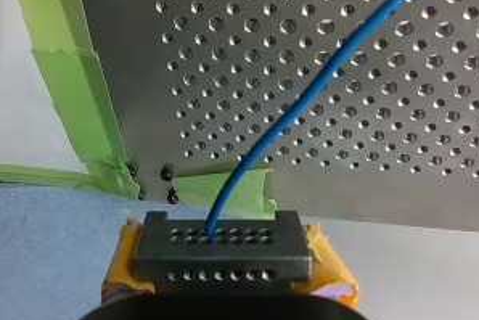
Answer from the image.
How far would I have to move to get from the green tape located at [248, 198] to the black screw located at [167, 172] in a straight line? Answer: 6.9 centimetres.
